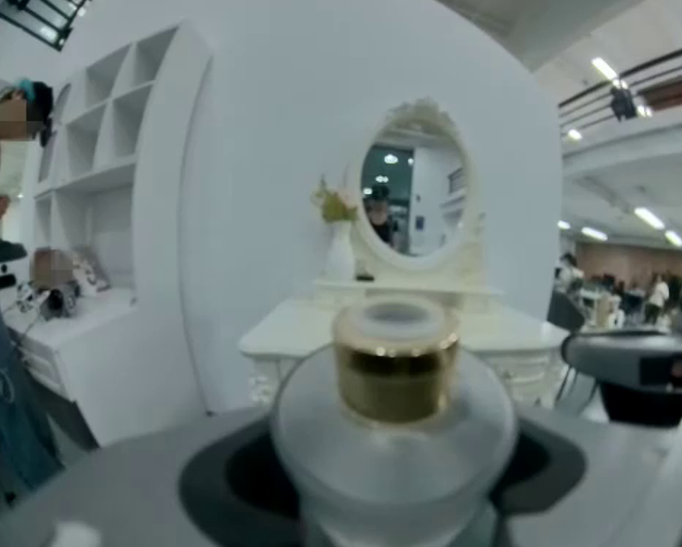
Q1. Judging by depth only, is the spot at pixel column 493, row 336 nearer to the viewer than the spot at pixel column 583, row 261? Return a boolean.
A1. true

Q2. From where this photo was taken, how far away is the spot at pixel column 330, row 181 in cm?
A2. The camera is 84.7cm from the spot at pixel column 330, row 181.

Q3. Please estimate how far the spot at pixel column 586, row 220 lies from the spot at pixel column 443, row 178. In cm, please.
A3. It comes to 473.3cm.

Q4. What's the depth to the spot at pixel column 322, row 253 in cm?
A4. Its depth is about 88.4cm.

